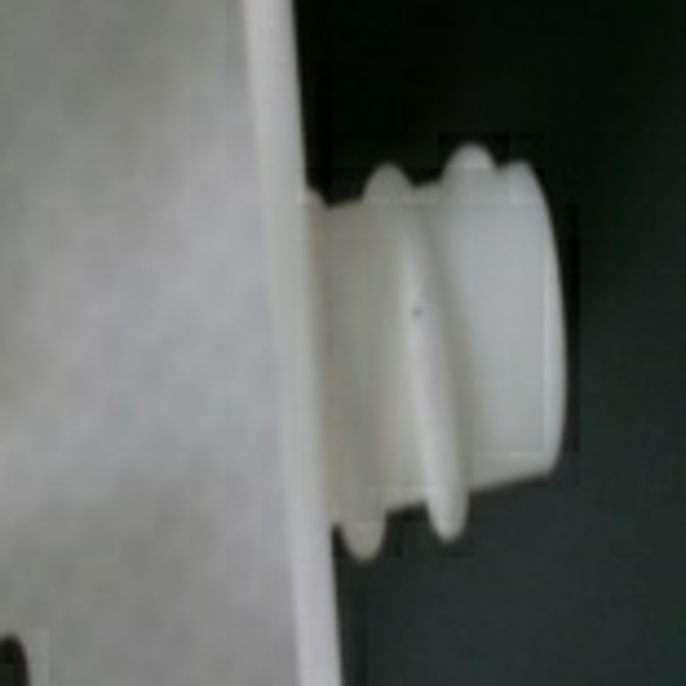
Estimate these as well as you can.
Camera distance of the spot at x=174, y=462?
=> 11.3 centimeters.
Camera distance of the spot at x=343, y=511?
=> 7.8 centimeters.
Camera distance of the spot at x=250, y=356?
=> 11.1 centimeters.
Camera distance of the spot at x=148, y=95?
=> 10.3 centimeters.
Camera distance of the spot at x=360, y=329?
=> 7.5 centimeters.
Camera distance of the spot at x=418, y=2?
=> 10.6 centimeters.
